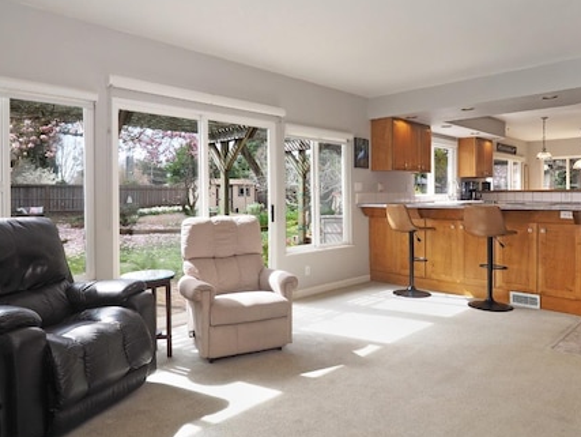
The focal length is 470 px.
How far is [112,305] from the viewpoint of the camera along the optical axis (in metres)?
2.97

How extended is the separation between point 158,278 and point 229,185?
1.65 meters

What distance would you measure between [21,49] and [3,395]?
234 centimetres

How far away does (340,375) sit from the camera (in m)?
3.12

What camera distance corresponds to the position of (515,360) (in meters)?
3.34

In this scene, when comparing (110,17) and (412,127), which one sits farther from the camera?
(412,127)

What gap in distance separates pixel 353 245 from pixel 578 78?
3.15 metres

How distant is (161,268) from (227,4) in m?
2.32

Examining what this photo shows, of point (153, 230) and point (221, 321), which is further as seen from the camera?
point (153, 230)

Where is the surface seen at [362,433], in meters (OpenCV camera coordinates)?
(0.36, 1.06, 2.37)

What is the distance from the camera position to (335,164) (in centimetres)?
606

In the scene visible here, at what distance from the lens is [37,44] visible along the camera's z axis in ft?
11.1

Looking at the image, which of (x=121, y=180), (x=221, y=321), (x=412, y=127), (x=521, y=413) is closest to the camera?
(x=521, y=413)

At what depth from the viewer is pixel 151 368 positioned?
10.4ft

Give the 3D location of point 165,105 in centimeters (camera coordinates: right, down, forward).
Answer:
(-111, -101, 414)

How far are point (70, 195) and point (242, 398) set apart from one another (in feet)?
6.78

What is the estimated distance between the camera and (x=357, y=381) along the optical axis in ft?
9.85

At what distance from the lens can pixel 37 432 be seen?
7.60 feet

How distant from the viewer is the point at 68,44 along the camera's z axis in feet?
11.6

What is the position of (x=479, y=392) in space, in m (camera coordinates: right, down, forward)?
(1.12, 1.03, 2.81)

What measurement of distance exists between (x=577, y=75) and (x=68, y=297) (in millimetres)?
4847

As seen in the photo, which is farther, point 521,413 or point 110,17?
point 110,17

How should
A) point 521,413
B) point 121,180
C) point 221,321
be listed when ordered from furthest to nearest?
point 121,180
point 221,321
point 521,413
